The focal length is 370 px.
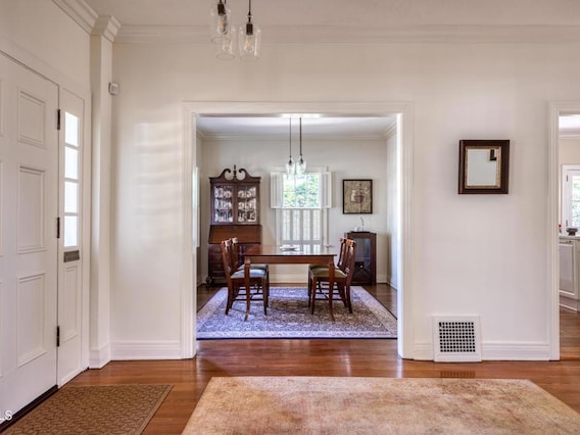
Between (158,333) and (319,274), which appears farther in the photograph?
(319,274)

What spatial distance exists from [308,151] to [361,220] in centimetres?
152

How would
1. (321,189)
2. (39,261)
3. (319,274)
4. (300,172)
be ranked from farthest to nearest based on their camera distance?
(321,189)
(300,172)
(319,274)
(39,261)

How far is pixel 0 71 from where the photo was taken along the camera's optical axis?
2021mm

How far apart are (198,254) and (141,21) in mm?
4238

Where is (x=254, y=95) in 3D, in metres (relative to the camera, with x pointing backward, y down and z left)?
(-3.08, -1.01, 0.29)

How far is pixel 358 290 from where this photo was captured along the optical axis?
18.8 ft

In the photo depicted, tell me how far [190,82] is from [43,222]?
1.53 meters

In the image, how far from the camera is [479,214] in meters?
3.01

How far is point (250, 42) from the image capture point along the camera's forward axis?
203 centimetres

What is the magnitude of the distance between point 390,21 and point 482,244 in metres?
1.93

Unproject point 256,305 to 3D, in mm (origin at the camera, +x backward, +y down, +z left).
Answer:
(-4738, 1125, 420)

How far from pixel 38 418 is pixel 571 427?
297 centimetres

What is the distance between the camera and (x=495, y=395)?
93.2 inches

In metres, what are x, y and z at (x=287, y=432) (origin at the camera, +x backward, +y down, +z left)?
(-1.97, 1.14, 0.01)

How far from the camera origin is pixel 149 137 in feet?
10.1

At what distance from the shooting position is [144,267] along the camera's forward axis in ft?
10.0

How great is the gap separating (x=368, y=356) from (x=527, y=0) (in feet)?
9.59

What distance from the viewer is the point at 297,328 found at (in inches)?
149

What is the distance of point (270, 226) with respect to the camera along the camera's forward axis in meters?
6.52

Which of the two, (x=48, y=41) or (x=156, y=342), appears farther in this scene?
(x=156, y=342)

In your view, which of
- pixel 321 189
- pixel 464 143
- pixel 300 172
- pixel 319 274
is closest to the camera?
pixel 464 143

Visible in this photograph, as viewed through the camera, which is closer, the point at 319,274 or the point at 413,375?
the point at 413,375
